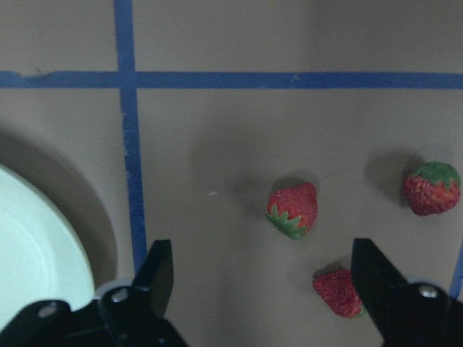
To place a caption next to the strawberry located at (431, 188) outside the gap between the strawberry located at (431, 188) and the gripper, should it sit to the right or left of the strawberry located at (431, 188)?
Answer: right
Suppose the picture is rotated 360 degrees. Which side of the gripper would the strawberry located at (431, 188) then be on, left or right?
Answer: right
